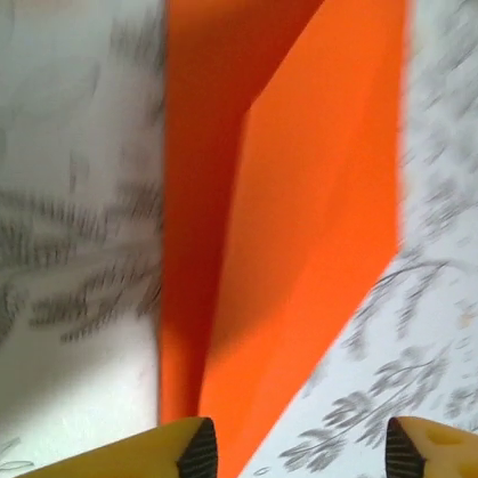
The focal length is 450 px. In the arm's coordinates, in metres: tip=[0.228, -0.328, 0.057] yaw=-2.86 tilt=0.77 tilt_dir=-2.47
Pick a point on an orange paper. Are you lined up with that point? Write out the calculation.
Orange paper: at (284, 88)
Spot straight below the gripper: (193, 374)
Gap right in the picture: about 0.035 m
Gap up in the picture: about 0.082 m
Picture right, in the arm's axes = (cos(yaw), sin(yaw)) = (cos(-2.86), sin(-2.86)) = (-0.961, -0.278)
Picture up, in the arm's axes = (-sin(yaw), cos(yaw)) = (0.278, -0.961)
Move = gap right * picture right + gap up * picture up = 0.035 * (-0.961, -0.278) + 0.082 * (0.278, -0.961) = (-0.011, -0.089) m
Target = tip + move = (0.228, -0.328) + (-0.011, -0.089) = (0.217, -0.417) m
Length of the move = sqrt((-0.011)^2 + (-0.089)^2) = 0.090 m
Lined up (within 0.02 m)? 0.090 >= 0.02, so no
